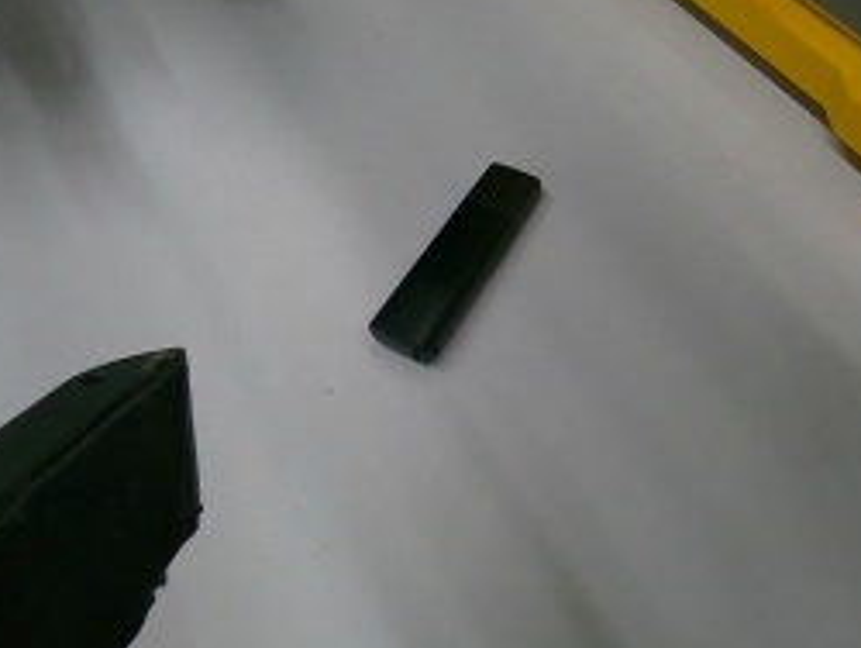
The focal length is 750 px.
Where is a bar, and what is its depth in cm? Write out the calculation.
Position in the image: (456, 260)
Endpoints: (432, 242), (487, 279)
Span in pixels = √((487 − 432)² + (279 − 242)²) = 66 px
Real span ≈ 1.8 cm
Distance = focal length × real span ÷ span in pixels = 750 × 1.8 ÷ 66 = 20.5 cm
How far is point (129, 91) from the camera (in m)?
0.257
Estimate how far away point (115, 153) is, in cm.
24.2
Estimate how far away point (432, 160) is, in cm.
22.6
